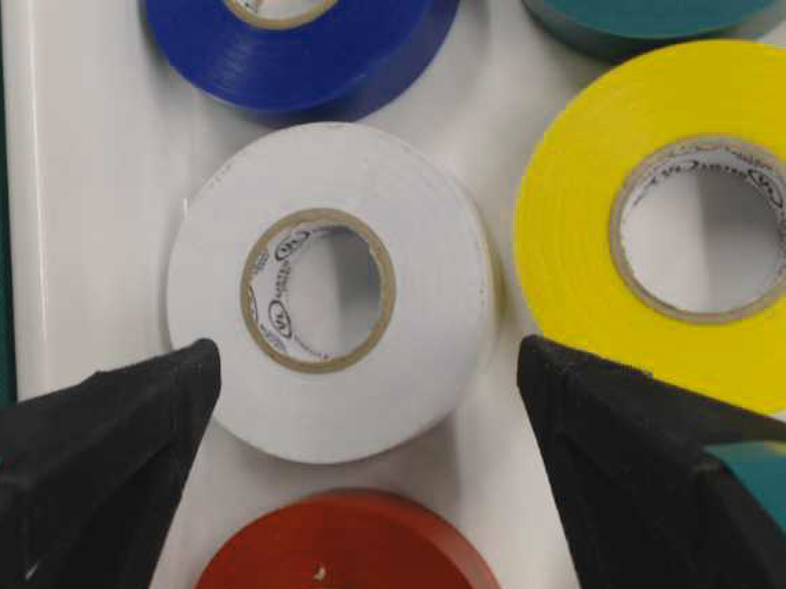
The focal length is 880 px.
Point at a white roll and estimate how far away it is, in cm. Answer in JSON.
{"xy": [350, 357], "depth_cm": 18.5}
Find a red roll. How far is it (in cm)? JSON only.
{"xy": [375, 547], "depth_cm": 18.6}
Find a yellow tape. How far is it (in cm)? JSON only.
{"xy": [698, 90], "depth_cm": 16.4}
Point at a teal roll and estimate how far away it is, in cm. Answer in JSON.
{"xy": [613, 30], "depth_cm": 17.1}
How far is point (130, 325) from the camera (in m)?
0.211
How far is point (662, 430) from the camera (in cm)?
10.6
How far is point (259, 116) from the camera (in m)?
0.204
